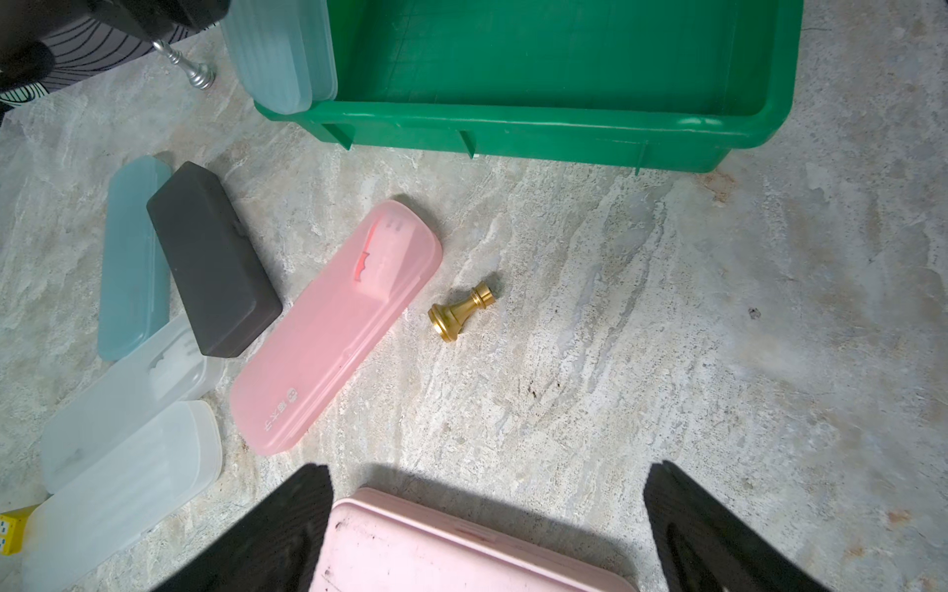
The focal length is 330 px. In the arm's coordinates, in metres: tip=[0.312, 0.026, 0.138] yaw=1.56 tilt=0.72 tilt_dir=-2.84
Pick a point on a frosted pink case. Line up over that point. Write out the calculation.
Frosted pink case: pixel (334, 328)
Where the gripper would land: (535, 418)
Gap right in the picture ~ -0.151 m
Gap up in the picture ~ 0.057 m
Picture right, in the arm's axes = (cos(yaw), sin(yaw)) = (cos(1.56), sin(1.56)) = (0.011, 1.000)
Picture up, in the arm's axes = (-sin(yaw), cos(yaw)) = (-1.000, 0.011)
Move = gap right * picture right + gap up * picture up = -0.151 * (0.011, 1.000) + 0.057 * (-1.000, 0.011) = (-0.059, -0.150) m
New position = tip + move = (0.312, 0.026) + (-0.059, -0.150) = (0.253, -0.124) m
Length of the move = sqrt((-0.059)**2 + (-0.150)**2) = 0.161 m
Already lined up (within 0.02 m)? 0.161 >= 0.02, so no
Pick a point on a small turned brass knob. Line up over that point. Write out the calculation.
Small turned brass knob: pixel (459, 312)
Where the gripper would land: (535, 418)
Gap right in the picture ~ -0.048 m
Gap up in the picture ~ 0.065 m
Picture right, in the arm's axes = (cos(yaw), sin(yaw)) = (cos(1.56), sin(1.56)) = (0.011, 1.000)
Picture up, in the arm's axes = (-sin(yaw), cos(yaw)) = (-1.000, 0.011)
Move = gap right * picture right + gap up * picture up = -0.048 * (0.011, 1.000) + 0.065 * (-1.000, 0.011) = (-0.066, -0.047) m
New position = tip + move = (0.312, 0.026) + (-0.066, -0.047) = (0.246, -0.021) m
Length of the move = sqrt((-0.066)**2 + (-0.047)**2) = 0.081 m
Already lined up (within 0.02 m)? 0.081 >= 0.02, so no
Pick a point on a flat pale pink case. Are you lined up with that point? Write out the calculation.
Flat pale pink case: pixel (462, 554)
Where the gripper would land: (535, 418)
Gap right in the picture ~ -0.041 m
Gap up in the picture ~ -0.068 m
Picture right, in the arm's axes = (cos(yaw), sin(yaw)) = (cos(1.56), sin(1.56)) = (0.011, 1.000)
Picture up, in the arm's axes = (-sin(yaw), cos(yaw)) = (-1.000, 0.011)
Move = gap right * picture right + gap up * picture up = -0.041 * (0.011, 1.000) + (-0.068) * (-1.000, 0.011) = (0.068, -0.042) m
New position = tip + move = (0.312, 0.026) + (0.068, -0.042) = (0.380, -0.016) m
Length of the move = sqrt(0.068**2 + (-0.042)**2) = 0.080 m
Lined up (within 0.02 m)? 0.080 >= 0.02, so no
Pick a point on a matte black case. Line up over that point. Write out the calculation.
Matte black case: pixel (210, 257)
Where the gripper would land: (535, 418)
Gap right in the picture ~ -0.283 m
Gap up in the picture ~ 0.120 m
Picture right, in the arm's axes = (cos(yaw), sin(yaw)) = (cos(1.56), sin(1.56)) = (0.011, 1.000)
Picture up, in the arm's axes = (-sin(yaw), cos(yaw)) = (-1.000, 0.011)
Move = gap right * picture right + gap up * picture up = -0.283 * (0.011, 1.000) + 0.120 * (-1.000, 0.011) = (-0.123, -0.282) m
New position = tip + move = (0.312, 0.026) + (-0.123, -0.282) = (0.189, -0.256) m
Length of the move = sqrt((-0.123)**2 + (-0.282)**2) = 0.308 m
Already lined up (within 0.02 m)? 0.308 >= 0.02, so no
